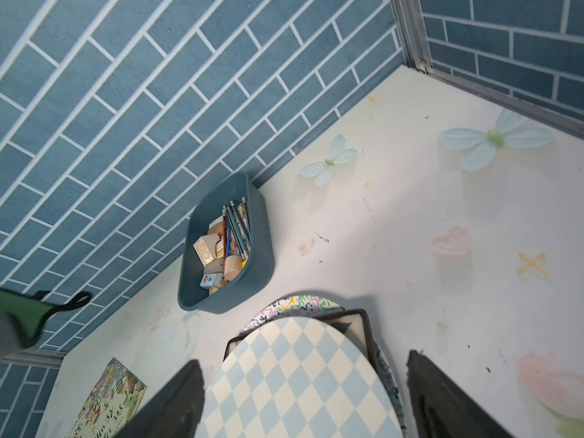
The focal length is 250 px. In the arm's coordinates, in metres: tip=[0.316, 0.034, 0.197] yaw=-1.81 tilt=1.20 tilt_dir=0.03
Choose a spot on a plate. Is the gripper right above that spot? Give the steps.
Plate: pixel (295, 384)
Where the gripper would land: (420, 404)
Offset right in the image ≈ -0.120 m
Offset up in the image ≈ 0.019 m
Image right, in the arm's axes = (cos(yaw), sin(yaw)) = (cos(-1.81), sin(-1.81)) = (-0.237, -0.972)
Image up, in the arm's axes = (-sin(yaw), cos(yaw)) = (0.972, -0.237)
Move = offset right · image right + offset up · image up = -0.120 · (-0.237, -0.972) + 0.019 · (0.972, -0.237) = (0.047, 0.112) m
Goal = tip + move = (0.316, 0.034) + (0.047, 0.112) = (0.363, 0.146) m
Distance to move = √(0.047² + 0.112²) = 0.121 m
Lined up (within 0.02 m)? 0.121 ≥ 0.02, so no
